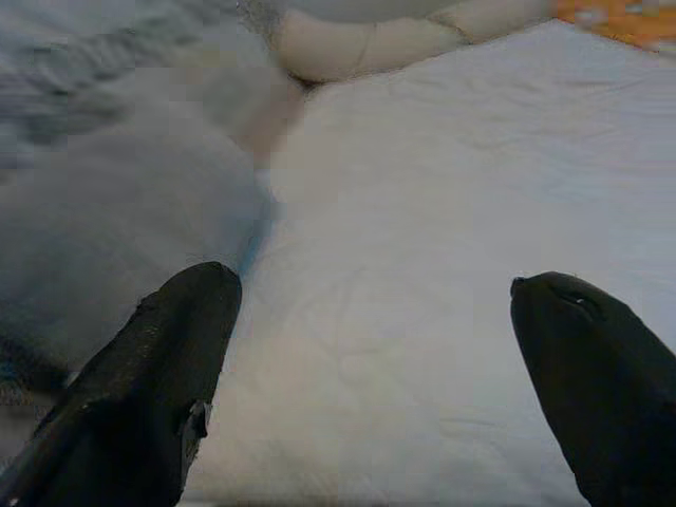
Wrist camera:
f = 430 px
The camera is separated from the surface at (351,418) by 36.4 centimetres.
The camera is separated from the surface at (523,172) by 57.4 centimetres.
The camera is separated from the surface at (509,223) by 49.3 centimetres.
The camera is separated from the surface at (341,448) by 35.5 centimetres.
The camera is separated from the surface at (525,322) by 9.4 centimetres.
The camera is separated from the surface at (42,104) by 50.6 centimetres.
